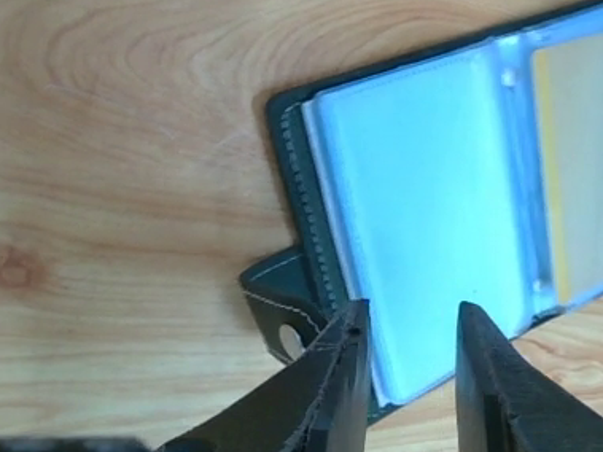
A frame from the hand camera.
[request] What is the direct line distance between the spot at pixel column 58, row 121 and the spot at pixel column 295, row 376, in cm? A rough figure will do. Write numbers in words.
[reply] nine centimetres
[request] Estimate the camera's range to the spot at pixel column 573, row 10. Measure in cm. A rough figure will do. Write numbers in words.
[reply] twenty-one centimetres
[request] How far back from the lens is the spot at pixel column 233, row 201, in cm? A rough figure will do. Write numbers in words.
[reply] eighteen centimetres
